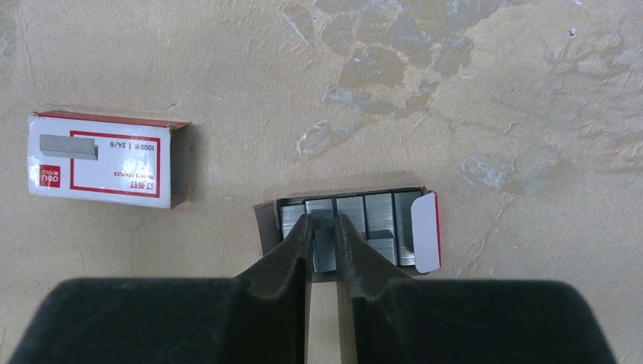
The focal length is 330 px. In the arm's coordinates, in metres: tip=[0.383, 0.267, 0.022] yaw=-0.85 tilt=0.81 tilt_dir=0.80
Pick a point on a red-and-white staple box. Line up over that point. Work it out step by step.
Red-and-white staple box: pixel (102, 159)
Going straight down, the gripper lands at: (326, 216)
Offset right in the picture: about -0.099 m
Offset up in the picture: about 0.028 m
Picture right, in the arm's axes = (cos(yaw), sin(yaw)) = (cos(-0.85), sin(-0.85)) = (0.660, -0.751)
Picture up, in the arm's axes = (-sin(yaw), cos(yaw)) = (0.751, 0.660)
Move = offset right * picture right + offset up * picture up = -0.099 * (0.660, -0.751) + 0.028 * (0.751, 0.660) = (-0.044, 0.093) m
Goal = tip + move = (0.383, 0.267) + (-0.044, 0.093) = (0.339, 0.360) m
Distance to move = sqrt((-0.044)^2 + 0.093^2) = 0.103 m
Lined up before moving (within 0.02 m)? 0.103 >= 0.02, so no
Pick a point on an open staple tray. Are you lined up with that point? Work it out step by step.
Open staple tray: pixel (426, 231)
Going straight down, the gripper lands at: (326, 216)
Offset right in the picture: about 0.046 m
Offset up in the picture: about -0.005 m
Picture right, in the arm's axes = (cos(yaw), sin(yaw)) = (cos(-0.85), sin(-0.85)) = (0.660, -0.751)
Picture up, in the arm's axes = (-sin(yaw), cos(yaw)) = (0.751, 0.660)
Move = offset right * picture right + offset up * picture up = 0.046 * (0.660, -0.751) + (-0.005) * (0.751, 0.660) = (0.027, -0.038) m
Goal = tip + move = (0.383, 0.267) + (0.027, -0.038) = (0.410, 0.229) m
Distance to move = sqrt(0.027^2 + (-0.038)^2) = 0.047 m
Lined up (within 0.02 m)? 0.047 >= 0.02, so no
